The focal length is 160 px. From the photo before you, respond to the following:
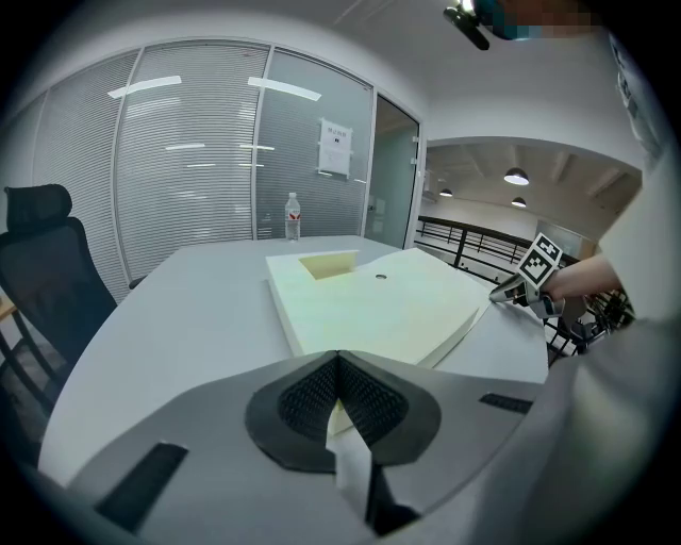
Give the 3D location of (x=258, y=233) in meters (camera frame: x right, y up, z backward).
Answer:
(-0.613, 0.315, -1.154)

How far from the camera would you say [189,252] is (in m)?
0.489

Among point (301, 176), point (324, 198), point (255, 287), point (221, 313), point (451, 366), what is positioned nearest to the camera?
point (451, 366)

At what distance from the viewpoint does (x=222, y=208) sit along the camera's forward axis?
94.4 centimetres

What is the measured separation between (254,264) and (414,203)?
7.261ft

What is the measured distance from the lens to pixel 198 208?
852mm

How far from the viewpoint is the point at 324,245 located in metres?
0.715

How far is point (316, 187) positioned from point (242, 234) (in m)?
0.716

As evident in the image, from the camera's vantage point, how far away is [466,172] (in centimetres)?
300.4

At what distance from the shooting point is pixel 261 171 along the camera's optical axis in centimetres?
98.7

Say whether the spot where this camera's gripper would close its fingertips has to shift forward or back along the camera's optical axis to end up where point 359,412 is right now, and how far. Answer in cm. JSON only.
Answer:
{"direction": "back", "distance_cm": 3.0}

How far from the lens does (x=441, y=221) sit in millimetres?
2046

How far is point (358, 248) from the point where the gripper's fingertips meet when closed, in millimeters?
637

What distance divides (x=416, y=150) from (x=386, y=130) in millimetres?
592

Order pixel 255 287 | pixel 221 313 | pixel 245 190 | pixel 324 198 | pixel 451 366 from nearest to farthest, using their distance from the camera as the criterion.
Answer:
pixel 451 366
pixel 221 313
pixel 255 287
pixel 245 190
pixel 324 198

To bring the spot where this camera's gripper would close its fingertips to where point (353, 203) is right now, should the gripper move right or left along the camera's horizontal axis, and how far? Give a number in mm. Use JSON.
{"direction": "right", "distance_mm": 158}

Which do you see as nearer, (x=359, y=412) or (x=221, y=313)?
(x=359, y=412)

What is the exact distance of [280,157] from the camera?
101.3 cm

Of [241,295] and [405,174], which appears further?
[405,174]

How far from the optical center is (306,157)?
1.110 m

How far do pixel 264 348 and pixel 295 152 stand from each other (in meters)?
1.377

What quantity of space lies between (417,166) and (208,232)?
2.457 meters

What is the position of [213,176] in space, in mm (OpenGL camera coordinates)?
(-838, 666, -826)

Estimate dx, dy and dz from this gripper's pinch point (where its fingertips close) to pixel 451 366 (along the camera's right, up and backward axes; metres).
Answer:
(0.137, -0.064, -0.051)

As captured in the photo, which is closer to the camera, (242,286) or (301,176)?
(242,286)

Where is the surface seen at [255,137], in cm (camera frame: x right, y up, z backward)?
(-57.3, 96.5, -85.7)

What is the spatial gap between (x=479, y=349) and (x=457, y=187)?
4905 mm
